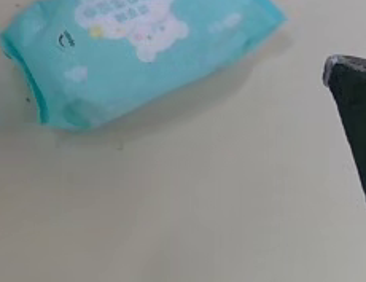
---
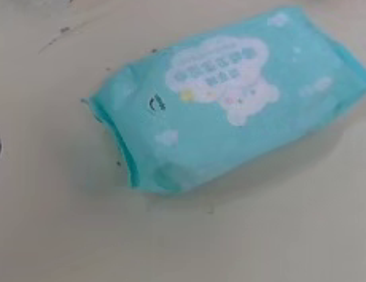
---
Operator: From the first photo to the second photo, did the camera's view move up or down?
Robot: up
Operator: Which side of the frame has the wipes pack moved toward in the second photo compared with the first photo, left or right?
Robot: right
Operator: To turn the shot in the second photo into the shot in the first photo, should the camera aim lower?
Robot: yes
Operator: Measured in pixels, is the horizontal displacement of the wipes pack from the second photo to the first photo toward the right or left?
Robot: left
